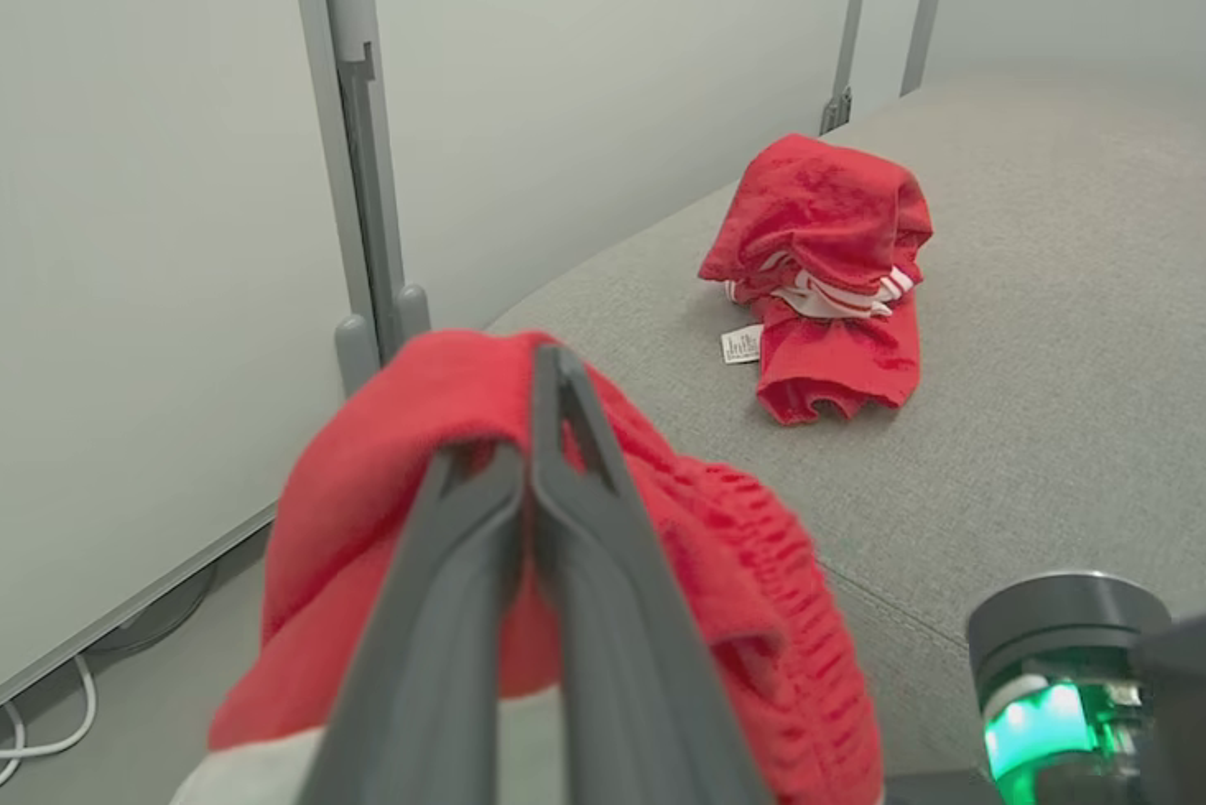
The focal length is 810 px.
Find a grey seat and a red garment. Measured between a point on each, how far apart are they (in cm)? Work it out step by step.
Grey seat: pixel (1144, 433), depth: about 44.4 cm
Red garment: pixel (830, 206), depth: about 48.1 cm
Difference across the image: about 21.2 cm
Depth difference = 48.1 - 44.4 = 3.7 cm
Straight-line distance = sqrt(difference across the image^2 + depth difference^2) = sqrt(21.2^2 + 3.7^2) = 21.5 cm
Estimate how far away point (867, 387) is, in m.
0.447
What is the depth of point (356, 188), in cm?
77.2
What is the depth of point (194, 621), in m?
0.794
